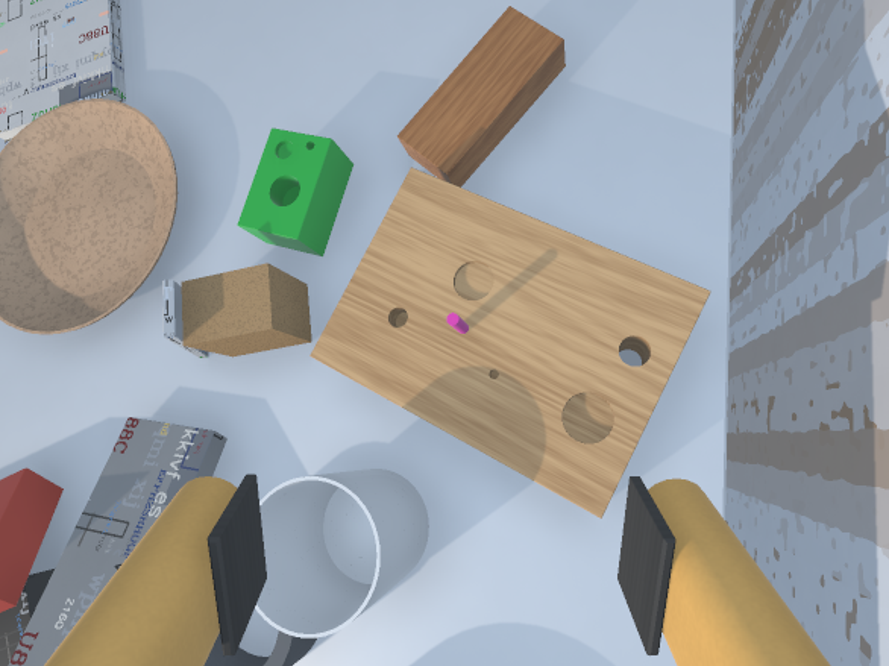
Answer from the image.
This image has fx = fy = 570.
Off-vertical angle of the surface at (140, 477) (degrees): 72
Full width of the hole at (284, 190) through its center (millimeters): 25
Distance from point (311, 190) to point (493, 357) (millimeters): 188
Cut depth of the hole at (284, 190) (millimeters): 19
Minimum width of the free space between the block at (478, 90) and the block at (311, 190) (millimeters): 47
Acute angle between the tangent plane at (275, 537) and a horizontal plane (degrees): 89
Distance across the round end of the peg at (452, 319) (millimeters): 7
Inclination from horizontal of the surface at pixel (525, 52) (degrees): 0
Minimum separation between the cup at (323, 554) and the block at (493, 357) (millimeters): 47
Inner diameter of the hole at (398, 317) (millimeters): 13
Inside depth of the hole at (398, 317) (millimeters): 15
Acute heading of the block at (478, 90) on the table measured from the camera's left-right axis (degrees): 48
